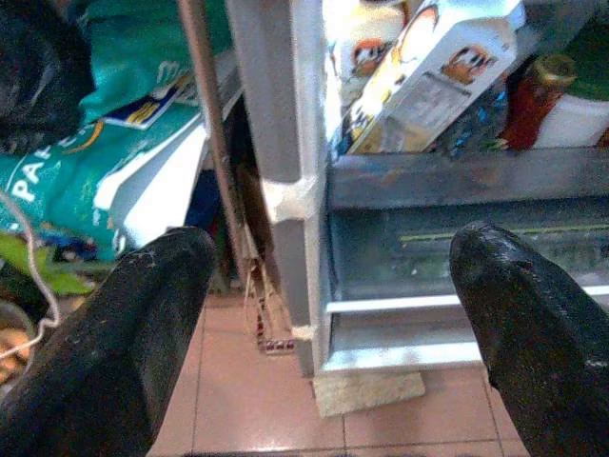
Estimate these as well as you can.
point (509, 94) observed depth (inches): 15.2
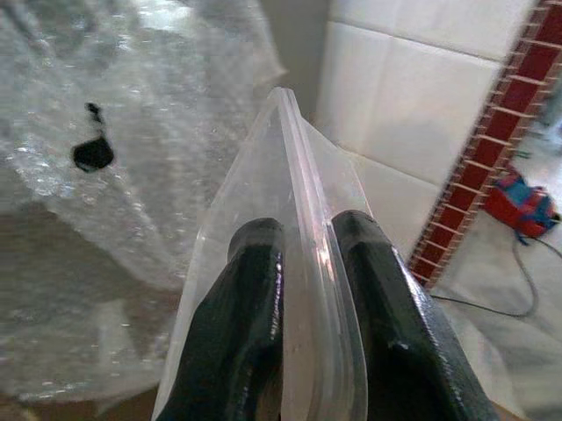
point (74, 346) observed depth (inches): 11.3
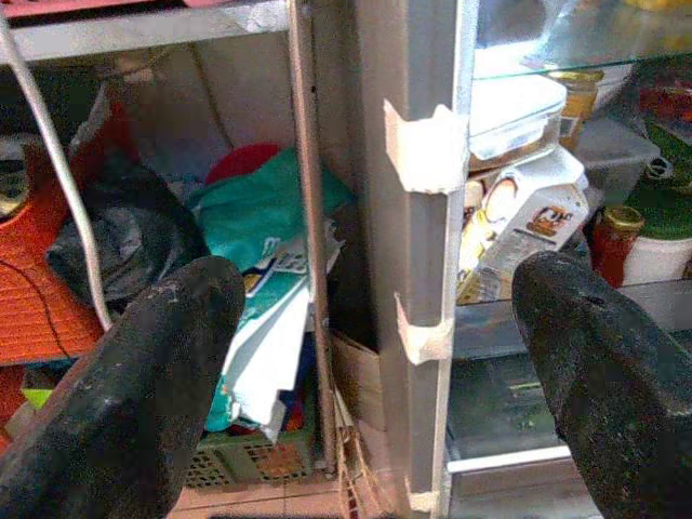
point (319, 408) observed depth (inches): 29.3
